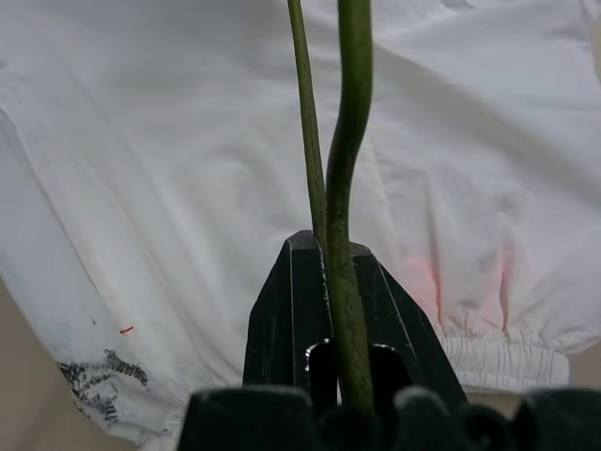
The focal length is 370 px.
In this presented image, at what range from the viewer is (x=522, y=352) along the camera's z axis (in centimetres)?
20.3

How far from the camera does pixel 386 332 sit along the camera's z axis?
6.1 cm

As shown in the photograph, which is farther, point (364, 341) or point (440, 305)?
point (440, 305)

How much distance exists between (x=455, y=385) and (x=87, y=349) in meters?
0.148

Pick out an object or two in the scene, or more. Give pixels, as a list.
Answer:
- wire (342, 169)

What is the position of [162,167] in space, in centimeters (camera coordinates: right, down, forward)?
(-7.5, -3.2, 20.8)

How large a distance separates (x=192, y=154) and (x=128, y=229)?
0.191 ft

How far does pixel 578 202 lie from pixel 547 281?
0.221 ft

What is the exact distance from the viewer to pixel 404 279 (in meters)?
0.210

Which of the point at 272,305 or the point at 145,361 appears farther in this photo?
the point at 145,361

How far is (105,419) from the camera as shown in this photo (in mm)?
145

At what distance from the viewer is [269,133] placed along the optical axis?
231 millimetres

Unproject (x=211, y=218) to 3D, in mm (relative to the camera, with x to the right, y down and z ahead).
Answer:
(-47, -3, 204)

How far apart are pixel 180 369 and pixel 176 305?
0.030 metres

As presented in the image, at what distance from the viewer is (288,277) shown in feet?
0.224

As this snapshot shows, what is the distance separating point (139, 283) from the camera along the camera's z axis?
17.3 cm

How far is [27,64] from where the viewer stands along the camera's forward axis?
203 mm
